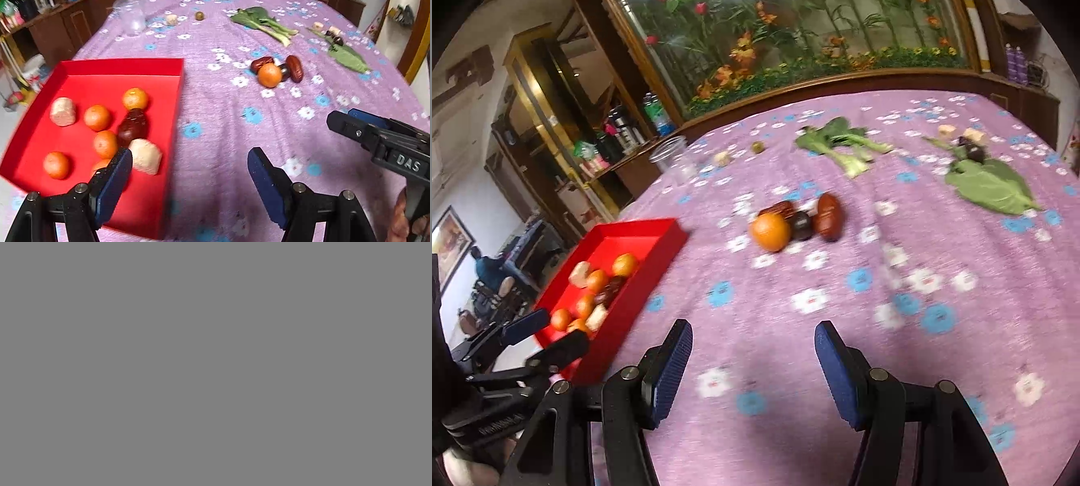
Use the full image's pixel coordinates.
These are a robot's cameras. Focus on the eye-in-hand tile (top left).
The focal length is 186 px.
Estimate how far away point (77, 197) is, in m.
0.063
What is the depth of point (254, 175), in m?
0.100
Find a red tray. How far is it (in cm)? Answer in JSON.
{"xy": [118, 67], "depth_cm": 28.7}
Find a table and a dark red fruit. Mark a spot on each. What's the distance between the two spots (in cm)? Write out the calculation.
Table: pixel (220, 138), depth: about 21.2 cm
Dark red fruit: pixel (131, 127), depth: about 19.4 cm
Offset across the image: about 10.0 cm
Depth offset = 21.2 - 19.4 = 1.8 cm
Straight-line distance = sqrt(offset across the image^2 + depth offset^2) = sqrt(10.0^2 + 1.8^2) = 10.2 cm
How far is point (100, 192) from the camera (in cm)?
6.9
